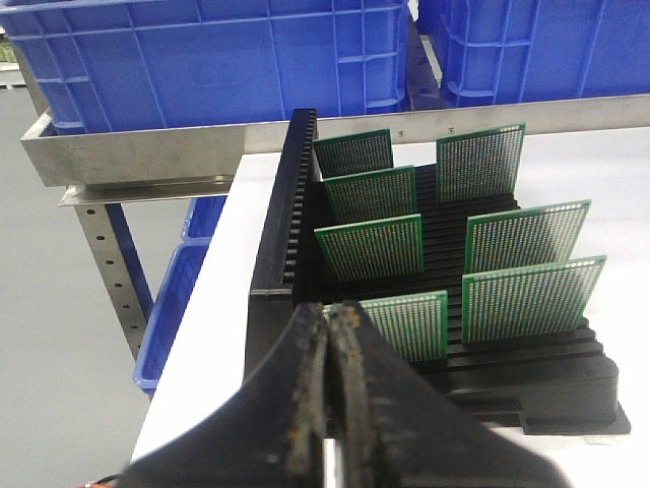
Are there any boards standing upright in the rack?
Yes, several thin boards are standing in the rack.

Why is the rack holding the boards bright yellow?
The rack holding the boards is actually black, not yellow.

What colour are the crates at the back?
The crates at the back are blue.

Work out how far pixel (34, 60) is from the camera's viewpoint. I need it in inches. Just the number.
20.9

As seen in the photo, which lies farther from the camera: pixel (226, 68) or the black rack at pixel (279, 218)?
pixel (226, 68)

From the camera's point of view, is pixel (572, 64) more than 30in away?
no

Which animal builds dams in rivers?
The beaver

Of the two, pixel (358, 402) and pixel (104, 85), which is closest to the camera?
pixel (358, 402)

